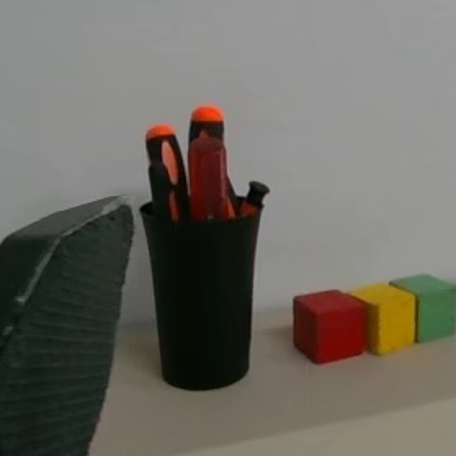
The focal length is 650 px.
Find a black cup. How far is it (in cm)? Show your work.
Position in the image: (203, 326)
Endpoints: (154, 295), (251, 302)
Apparent span = sqrt((251 - 154)^2 + (302 - 295)^2) = 97 px
True span ≈ 6.4 cm
Depth = focal length * true span / apparent span = 650 * 6.4 / 97 = 42.9 cm
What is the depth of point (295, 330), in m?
0.500
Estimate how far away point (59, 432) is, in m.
0.072
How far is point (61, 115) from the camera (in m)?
0.489
